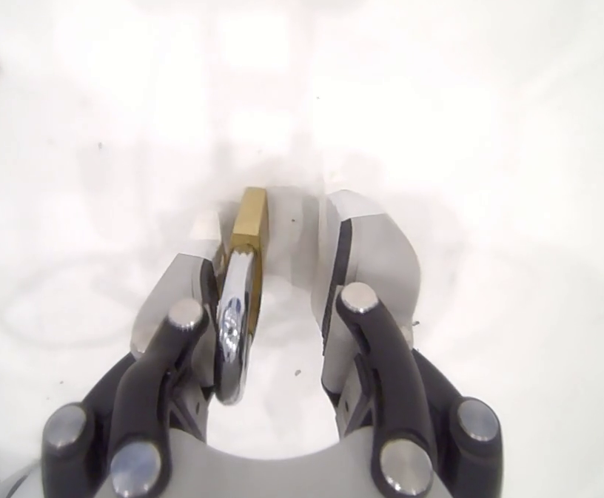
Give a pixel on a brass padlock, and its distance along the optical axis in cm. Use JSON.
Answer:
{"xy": [249, 216], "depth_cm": 10.9}

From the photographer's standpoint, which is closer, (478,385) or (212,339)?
(212,339)

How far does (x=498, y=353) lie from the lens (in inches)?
6.74

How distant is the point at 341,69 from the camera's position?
10.5 centimetres

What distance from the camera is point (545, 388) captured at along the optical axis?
186mm

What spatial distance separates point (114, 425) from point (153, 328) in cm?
2.4

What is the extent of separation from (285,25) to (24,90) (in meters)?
0.086

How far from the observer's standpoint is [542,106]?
0.112 metres

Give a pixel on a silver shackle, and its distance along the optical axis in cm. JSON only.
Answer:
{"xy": [232, 325], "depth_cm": 8.3}

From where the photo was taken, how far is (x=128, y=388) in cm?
6.9

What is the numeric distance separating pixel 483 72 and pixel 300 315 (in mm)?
112

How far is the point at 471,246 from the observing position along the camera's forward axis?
140 millimetres

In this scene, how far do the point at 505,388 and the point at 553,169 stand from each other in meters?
0.116

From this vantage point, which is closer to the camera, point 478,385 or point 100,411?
point 100,411

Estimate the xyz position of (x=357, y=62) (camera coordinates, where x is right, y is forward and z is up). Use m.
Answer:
(0.016, 0.104, 0.056)

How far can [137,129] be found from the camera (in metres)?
0.113

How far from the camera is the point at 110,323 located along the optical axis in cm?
15.9

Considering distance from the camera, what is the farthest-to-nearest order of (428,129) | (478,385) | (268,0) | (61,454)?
(478,385)
(428,129)
(268,0)
(61,454)

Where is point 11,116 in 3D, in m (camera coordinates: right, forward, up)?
(-0.098, 0.109, 0.044)
